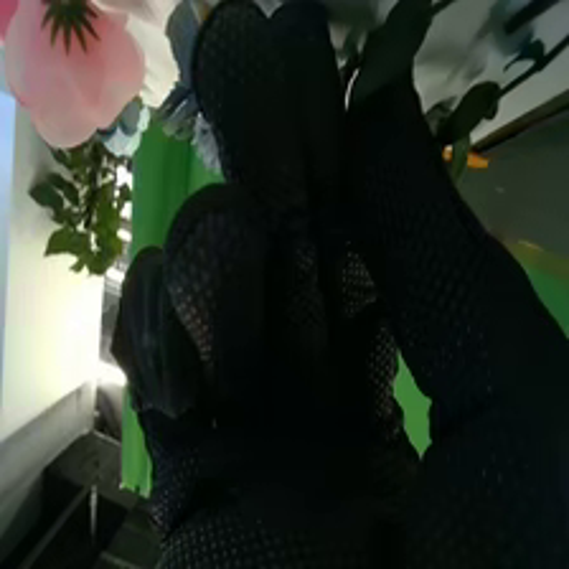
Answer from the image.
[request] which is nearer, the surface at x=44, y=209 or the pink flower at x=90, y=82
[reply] the pink flower at x=90, y=82
